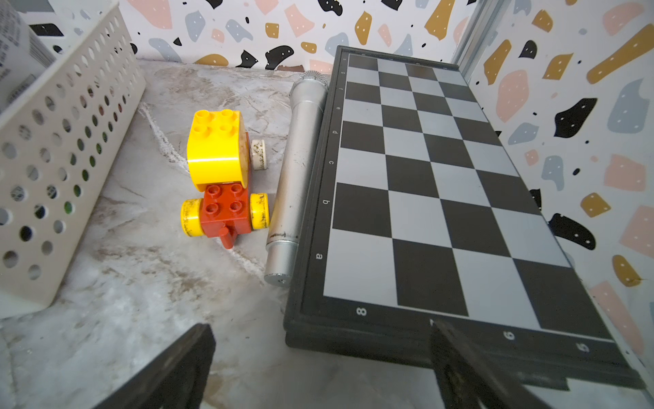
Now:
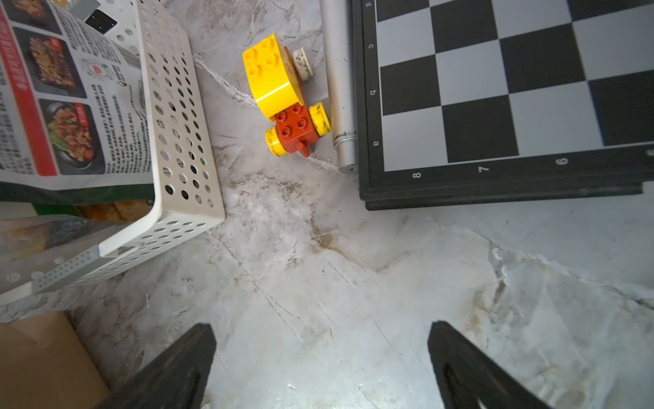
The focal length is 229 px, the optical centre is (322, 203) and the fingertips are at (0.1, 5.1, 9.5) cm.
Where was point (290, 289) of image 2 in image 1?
out of view
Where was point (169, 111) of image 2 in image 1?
[55, 127]
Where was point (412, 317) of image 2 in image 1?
out of view
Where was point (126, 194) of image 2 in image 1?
out of view
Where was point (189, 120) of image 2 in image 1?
[85, 152]
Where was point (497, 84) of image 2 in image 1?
[441, 236]
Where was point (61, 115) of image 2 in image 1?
out of view
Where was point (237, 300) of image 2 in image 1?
out of view
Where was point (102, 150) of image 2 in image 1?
out of view
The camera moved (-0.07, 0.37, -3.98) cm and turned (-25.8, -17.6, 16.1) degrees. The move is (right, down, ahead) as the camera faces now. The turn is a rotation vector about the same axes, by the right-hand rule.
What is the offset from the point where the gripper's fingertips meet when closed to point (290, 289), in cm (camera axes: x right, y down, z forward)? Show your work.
Same point in image 1: out of view, so can't triangulate
Depth by eye ≈ 21.0 cm
Right of the camera ≈ -2.9 cm
Down from the camera ≈ 7.4 cm
From the fingertips = (right, down, depth) - fingertips = (-2.9, 7.4, 21.0) - (0.1, 5.1, 9.5) = (-3.0, 2.3, 11.5) cm
If I closed now, would that point be between the fingertips? no
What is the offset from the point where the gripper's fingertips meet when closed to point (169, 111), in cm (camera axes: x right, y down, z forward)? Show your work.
Same point in image 1: (55, 127)
Lens distortion: small
Corrected for the turn = (55, 127) rotated by (25.8, 17.6, -16.1) degrees = (131, 98)
Disparity in x = 131 - 169 = -38 px
Pixels from centre = 131 - 322 = -191 px
Depth = (focal length * move right - pixels from centre * move ahead) / disparity = (229 * (-0.07) - (-191) * (-3.98)) / (-38) = (-16.03 - 760.18) / (-38) = -776.21 / (-38) = 20.4 cm
Right of the camera ≈ -13.7 cm
Down from the camera ≈ -7.6 cm
From the fingertips = (right, down, depth) - fingertips = (-13.7, -7.6, 20.4) - (0.1, 5.1, 9.5) = (-13.8, -12.7, 10.9) cm
If I closed now, would that point be between the fingertips? no
